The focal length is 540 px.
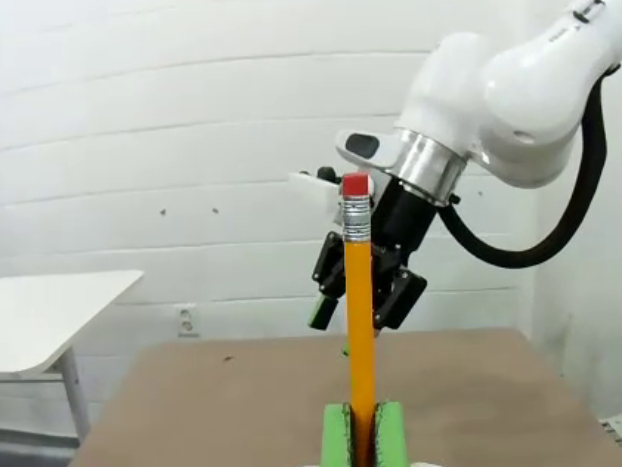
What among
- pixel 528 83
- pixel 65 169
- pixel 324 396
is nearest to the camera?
pixel 528 83

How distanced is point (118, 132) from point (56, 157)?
0.825 feet

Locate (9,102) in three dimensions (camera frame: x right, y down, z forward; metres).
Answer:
(-1.071, -0.485, 1.662)

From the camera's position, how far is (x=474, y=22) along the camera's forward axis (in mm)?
1567

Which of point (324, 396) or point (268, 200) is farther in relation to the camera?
point (268, 200)

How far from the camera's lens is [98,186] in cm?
172.0

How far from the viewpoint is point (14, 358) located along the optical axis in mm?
771

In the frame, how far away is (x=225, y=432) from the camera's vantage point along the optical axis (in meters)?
0.562

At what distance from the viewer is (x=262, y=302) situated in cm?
178.3

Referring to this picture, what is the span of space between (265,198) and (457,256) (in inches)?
25.53

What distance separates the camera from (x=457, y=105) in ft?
1.608

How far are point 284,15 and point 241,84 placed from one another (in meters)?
0.258

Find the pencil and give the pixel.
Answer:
(356, 297)

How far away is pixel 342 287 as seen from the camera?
0.565m

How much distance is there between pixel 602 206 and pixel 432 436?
135.1 centimetres

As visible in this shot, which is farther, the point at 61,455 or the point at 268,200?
the point at 61,455

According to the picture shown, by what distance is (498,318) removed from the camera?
5.634ft

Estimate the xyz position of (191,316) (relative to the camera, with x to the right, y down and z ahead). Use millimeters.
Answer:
(-417, 283, 1806)
